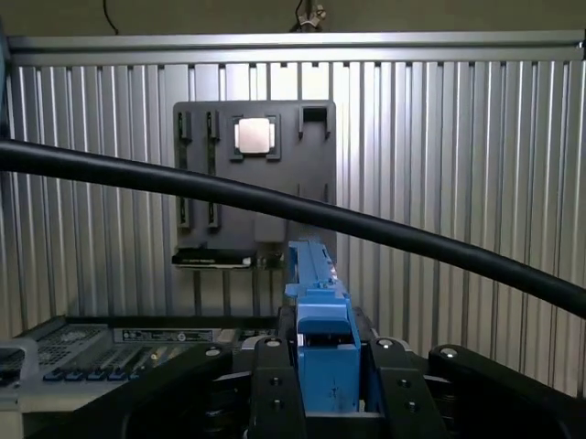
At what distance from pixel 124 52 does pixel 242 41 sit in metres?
0.15

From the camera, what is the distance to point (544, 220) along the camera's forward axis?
47.1 centimetres

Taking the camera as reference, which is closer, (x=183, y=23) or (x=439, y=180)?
(x=439, y=180)

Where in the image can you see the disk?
[320, 302]

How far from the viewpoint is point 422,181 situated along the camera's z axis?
46.9 cm

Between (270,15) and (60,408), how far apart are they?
1358mm

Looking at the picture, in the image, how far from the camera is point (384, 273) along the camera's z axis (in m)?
0.48

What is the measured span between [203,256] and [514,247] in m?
0.40

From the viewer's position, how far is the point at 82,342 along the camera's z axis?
42.2cm

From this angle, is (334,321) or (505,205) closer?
(334,321)

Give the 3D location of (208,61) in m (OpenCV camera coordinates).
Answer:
(-0.108, -0.207, 0.458)

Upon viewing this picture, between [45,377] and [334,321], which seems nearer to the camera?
[334,321]

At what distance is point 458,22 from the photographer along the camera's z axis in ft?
4.34

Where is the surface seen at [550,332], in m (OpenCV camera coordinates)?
(0.349, 0.147, 0.481)

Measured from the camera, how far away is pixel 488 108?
0.46 m

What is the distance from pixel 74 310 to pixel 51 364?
0.427 ft

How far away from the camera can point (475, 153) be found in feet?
1.53

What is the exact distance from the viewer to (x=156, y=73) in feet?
1.51

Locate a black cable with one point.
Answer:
[275, 207]
